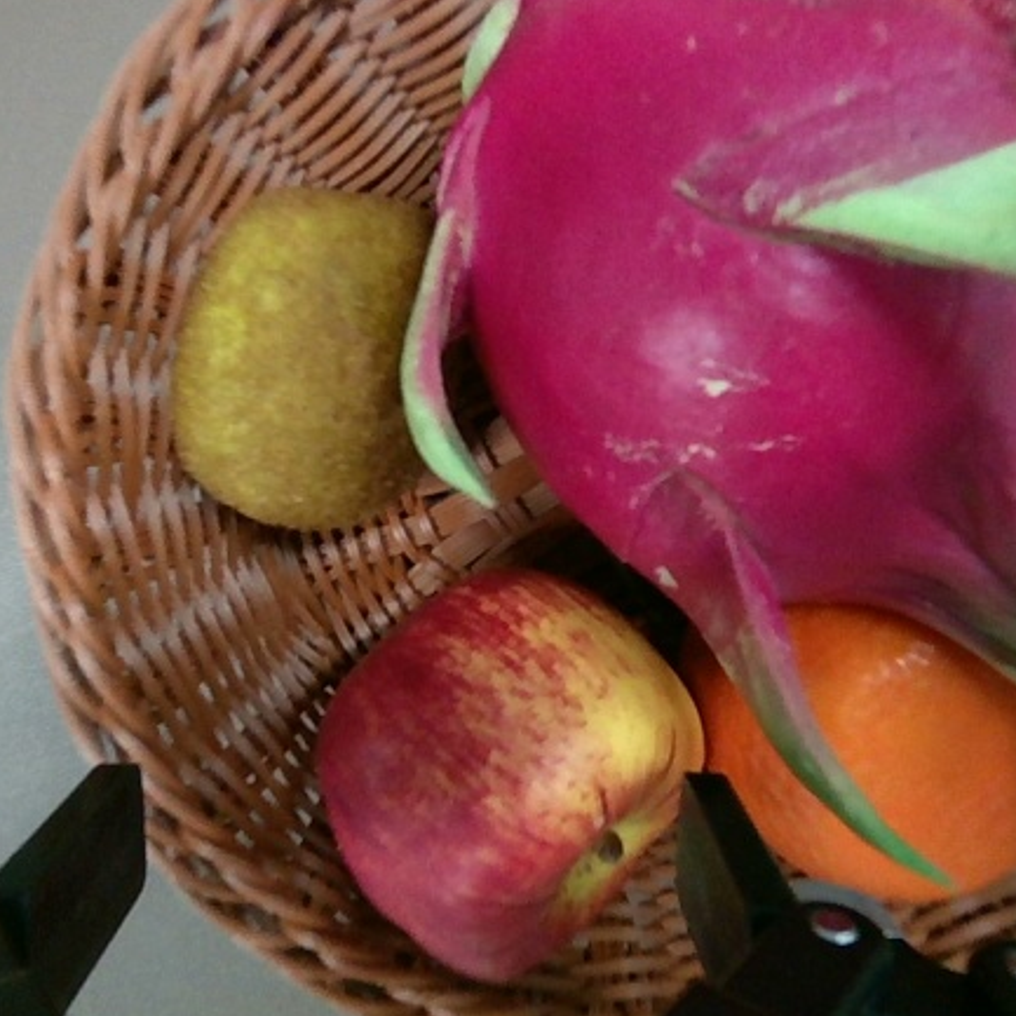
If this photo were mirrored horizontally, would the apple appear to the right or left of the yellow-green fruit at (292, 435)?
Left
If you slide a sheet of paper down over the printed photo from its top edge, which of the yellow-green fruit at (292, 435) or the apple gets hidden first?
The yellow-green fruit
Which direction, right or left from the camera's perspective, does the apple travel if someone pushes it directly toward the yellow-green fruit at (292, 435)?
Left
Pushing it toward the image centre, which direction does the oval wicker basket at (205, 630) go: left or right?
Right
